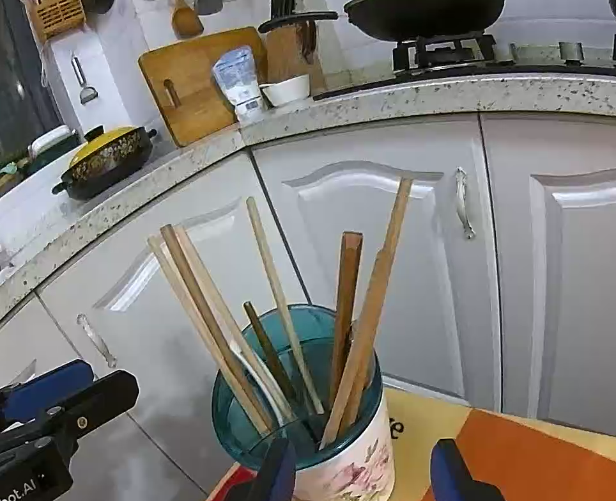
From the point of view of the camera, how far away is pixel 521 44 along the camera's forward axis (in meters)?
0.799

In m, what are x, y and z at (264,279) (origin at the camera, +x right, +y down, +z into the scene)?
(-0.093, 0.061, 0.832)

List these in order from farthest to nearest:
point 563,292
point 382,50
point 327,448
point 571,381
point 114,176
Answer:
point 382,50
point 114,176
point 571,381
point 563,292
point 327,448

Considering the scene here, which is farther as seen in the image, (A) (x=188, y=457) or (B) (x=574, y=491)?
(A) (x=188, y=457)

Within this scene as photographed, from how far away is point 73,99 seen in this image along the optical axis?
970 mm

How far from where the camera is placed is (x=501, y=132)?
447mm

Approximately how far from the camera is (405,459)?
11.64 inches

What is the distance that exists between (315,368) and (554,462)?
0.214 meters

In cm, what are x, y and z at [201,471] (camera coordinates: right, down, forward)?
(-23.7, 44.4, 71.0)

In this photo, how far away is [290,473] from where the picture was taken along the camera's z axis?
10.7cm

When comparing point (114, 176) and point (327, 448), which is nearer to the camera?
point (327, 448)

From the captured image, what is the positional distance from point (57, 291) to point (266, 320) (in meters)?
0.419

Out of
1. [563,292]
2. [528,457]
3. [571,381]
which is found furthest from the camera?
[571,381]

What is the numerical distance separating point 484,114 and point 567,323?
0.336 meters

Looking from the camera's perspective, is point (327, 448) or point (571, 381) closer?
point (327, 448)

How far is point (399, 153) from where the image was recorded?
56.5cm

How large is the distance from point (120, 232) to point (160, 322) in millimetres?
176

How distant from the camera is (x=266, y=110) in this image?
998 millimetres

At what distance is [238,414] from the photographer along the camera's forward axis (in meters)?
0.270

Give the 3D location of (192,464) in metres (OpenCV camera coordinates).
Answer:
(-0.251, 0.418, 0.693)

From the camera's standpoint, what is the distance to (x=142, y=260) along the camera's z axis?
62.9 cm

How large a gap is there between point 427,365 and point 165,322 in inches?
20.92

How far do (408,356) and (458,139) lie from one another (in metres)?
0.494
